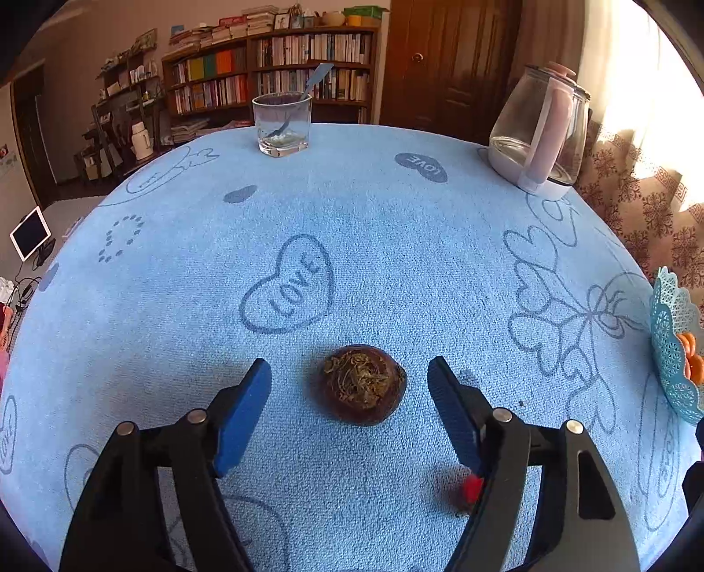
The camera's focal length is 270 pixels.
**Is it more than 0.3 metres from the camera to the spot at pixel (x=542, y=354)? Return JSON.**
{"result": false}

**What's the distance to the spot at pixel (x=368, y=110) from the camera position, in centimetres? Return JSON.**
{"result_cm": 147.3}

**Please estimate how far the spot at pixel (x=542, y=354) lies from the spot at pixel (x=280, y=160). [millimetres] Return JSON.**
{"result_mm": 325}

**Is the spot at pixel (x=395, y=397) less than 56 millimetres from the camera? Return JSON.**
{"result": false}

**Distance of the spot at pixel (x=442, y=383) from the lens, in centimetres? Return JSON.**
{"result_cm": 9.2}

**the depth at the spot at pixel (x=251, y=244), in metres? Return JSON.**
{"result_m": 0.192}

